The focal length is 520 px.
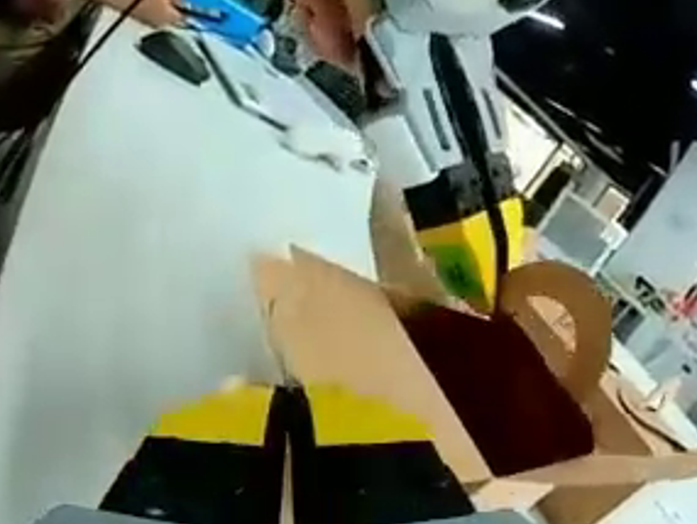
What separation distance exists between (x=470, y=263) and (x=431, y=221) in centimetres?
2.5

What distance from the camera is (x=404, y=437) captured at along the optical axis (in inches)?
3.72

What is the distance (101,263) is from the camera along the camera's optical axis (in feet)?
0.773

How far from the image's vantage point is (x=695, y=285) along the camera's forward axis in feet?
10.747

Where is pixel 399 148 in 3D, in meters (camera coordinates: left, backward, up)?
(-0.020, -0.191, 0.042)

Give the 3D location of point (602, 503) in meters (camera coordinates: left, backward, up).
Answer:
(-0.163, -0.277, -0.163)

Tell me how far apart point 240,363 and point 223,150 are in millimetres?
278

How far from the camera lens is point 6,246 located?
207 mm

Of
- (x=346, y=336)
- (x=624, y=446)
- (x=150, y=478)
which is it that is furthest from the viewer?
(x=624, y=446)

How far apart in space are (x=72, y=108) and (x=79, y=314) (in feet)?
0.684

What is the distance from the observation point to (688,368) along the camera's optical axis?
2.520m

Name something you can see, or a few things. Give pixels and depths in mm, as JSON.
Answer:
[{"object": "box wall", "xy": [358, 339], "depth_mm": 159}]

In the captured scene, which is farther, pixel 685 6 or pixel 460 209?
pixel 685 6

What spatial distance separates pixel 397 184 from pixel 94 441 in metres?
0.148

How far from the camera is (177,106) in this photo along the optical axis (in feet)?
1.584

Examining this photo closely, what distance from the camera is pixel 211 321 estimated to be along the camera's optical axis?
0.263m

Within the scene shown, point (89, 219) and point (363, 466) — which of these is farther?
point (89, 219)

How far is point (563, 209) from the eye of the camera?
2740 millimetres
